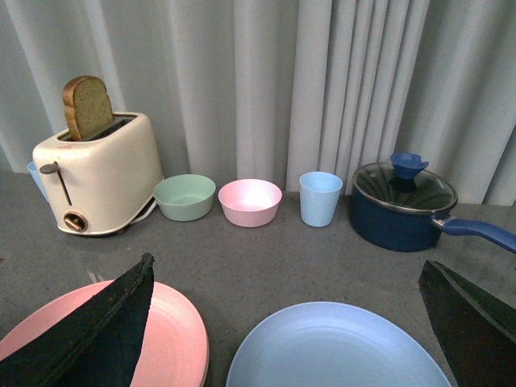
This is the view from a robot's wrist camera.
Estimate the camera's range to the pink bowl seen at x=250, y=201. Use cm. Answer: 63 cm.
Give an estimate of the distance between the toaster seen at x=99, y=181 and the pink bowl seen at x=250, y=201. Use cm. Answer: 27 cm.
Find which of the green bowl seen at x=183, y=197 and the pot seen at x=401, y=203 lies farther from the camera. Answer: The green bowl.
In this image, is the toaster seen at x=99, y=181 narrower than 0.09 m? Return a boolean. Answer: False
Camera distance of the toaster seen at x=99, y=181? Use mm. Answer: 489 mm.
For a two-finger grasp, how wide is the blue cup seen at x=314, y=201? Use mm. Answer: 65 mm.
